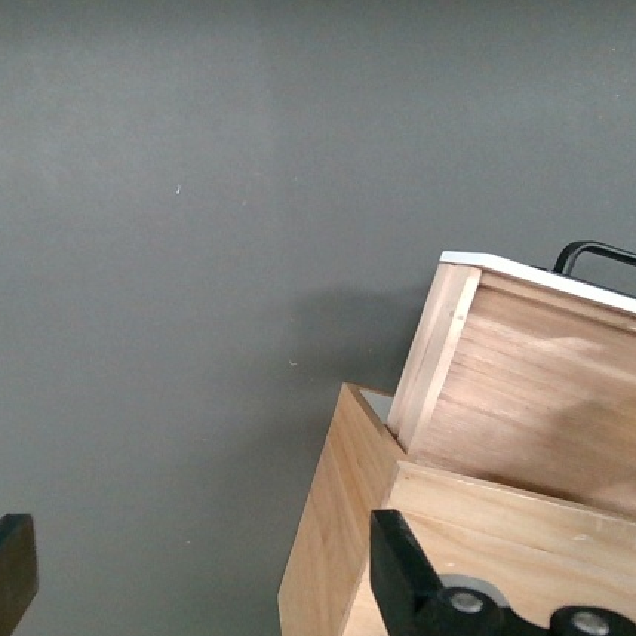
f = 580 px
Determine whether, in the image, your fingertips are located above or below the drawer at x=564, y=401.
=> below
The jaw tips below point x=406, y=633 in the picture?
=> nope
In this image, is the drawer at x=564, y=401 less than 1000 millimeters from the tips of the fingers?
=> yep
